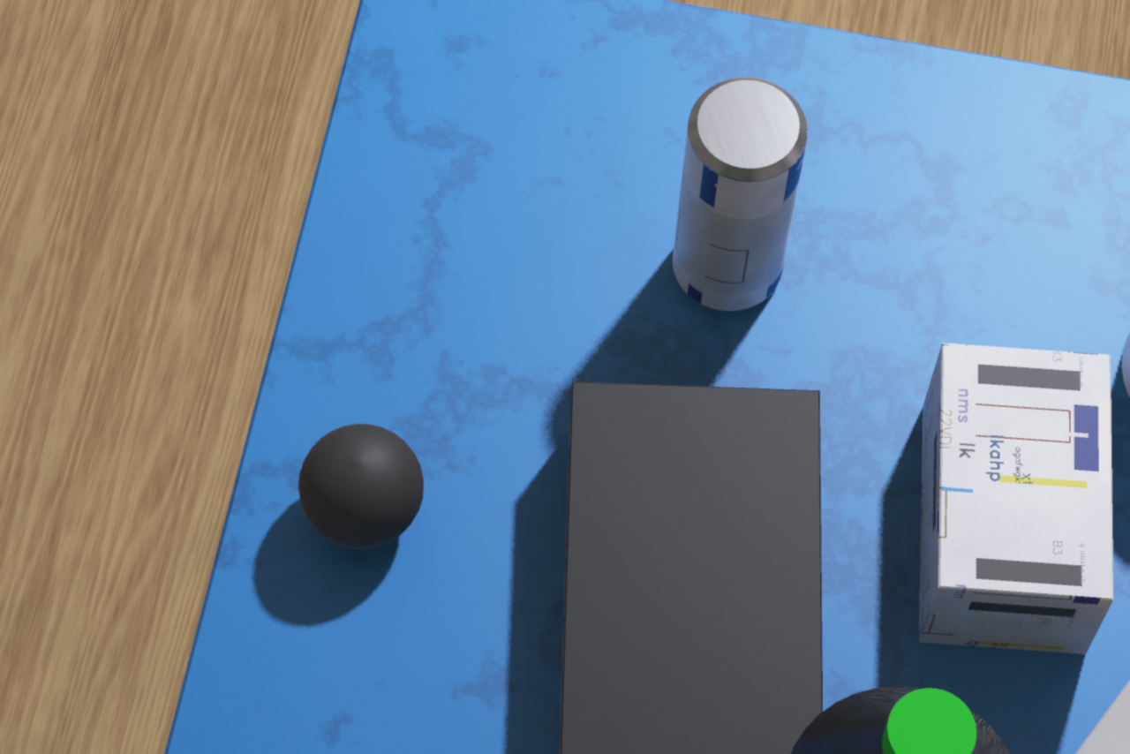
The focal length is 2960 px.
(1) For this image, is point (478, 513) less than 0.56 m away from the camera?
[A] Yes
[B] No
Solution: B
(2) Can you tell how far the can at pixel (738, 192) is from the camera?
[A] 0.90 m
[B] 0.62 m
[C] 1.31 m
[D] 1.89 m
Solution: C
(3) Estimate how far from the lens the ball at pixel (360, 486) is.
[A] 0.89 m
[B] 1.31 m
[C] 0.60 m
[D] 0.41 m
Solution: B
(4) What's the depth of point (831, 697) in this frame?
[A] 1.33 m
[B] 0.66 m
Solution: A
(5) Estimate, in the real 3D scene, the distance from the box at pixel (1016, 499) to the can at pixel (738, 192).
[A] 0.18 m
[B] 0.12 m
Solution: A
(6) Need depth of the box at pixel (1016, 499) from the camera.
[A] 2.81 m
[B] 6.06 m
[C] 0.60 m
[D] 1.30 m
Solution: D
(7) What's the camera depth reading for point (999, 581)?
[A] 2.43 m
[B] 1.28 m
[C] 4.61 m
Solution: B
